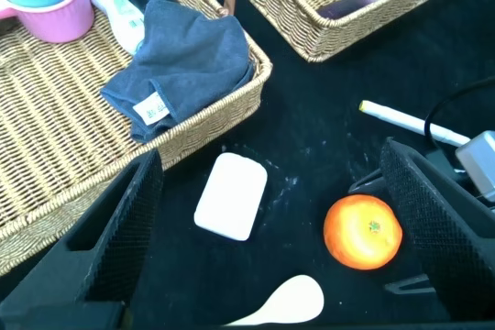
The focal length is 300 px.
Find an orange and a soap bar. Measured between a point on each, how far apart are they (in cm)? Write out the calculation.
Orange: at (362, 232), depth ≈ 28.0 cm
Soap bar: at (231, 196), depth ≈ 30.6 cm
Offset in the image plane ≈ 12.9 cm
Depth offset = 30.6 - 28.0 = 2.6 cm
Distance = sqrt(offset in the image plane^2 + depth offset^2) = sqrt(12.9^2 + 2.6^2) = 13.2 cm
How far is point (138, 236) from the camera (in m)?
0.100
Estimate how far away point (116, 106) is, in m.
0.329
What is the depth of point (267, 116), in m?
0.375
